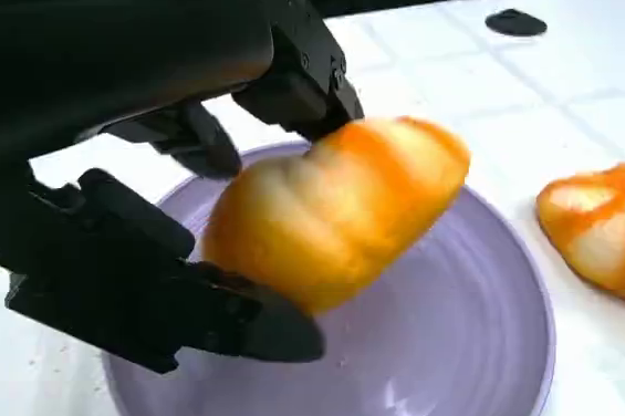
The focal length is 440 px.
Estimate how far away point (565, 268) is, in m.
0.223
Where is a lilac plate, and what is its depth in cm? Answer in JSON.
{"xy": [474, 364], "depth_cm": 18.1}
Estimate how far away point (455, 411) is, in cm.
16.9
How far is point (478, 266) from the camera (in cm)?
21.1
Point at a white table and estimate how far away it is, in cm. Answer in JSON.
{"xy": [440, 75], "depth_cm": 37.5}
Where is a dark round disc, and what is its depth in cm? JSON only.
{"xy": [517, 22], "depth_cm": 43.7}
